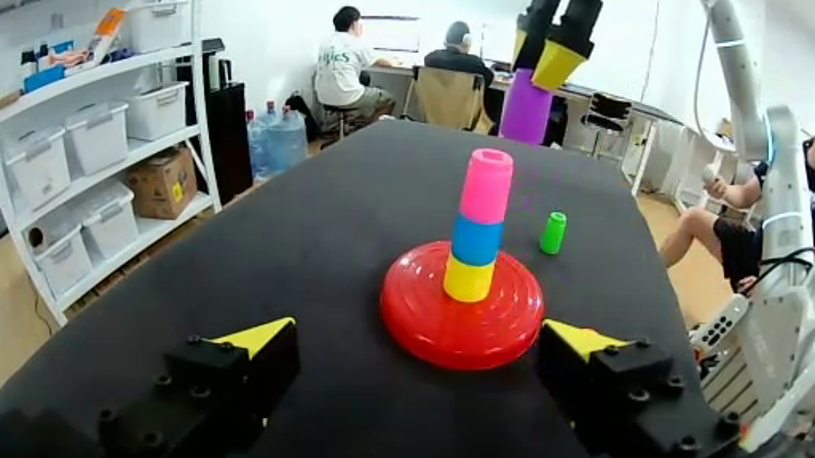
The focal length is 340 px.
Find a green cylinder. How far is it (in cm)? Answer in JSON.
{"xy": [552, 238], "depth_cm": 42.6}
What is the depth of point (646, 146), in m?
2.217
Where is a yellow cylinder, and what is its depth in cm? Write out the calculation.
Location: (468, 283)
Edge pixels: (445, 275), (490, 285)
Span in the image = sqrt((490 - 445)^2 + (285 - 275)^2) = 46 px
Real span: about 4.5 cm
Distance = focal length * real span / span in the image = 340 * 4.5 / 46 = 33.3 cm
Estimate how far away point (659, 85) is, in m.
2.494
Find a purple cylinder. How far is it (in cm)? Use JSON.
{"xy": [527, 102], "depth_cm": 23.3}
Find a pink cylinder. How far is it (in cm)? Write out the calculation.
Location: (488, 174)
Edge pixels: (464, 181), (509, 190)
Span in the image = sqrt((509 - 464)^2 + (190 - 181)^2) = 46 px
Real span: about 3.8 cm
Distance = focal length * real span / span in the image = 340 * 3.8 / 46 = 28.1 cm
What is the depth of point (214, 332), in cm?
26.7
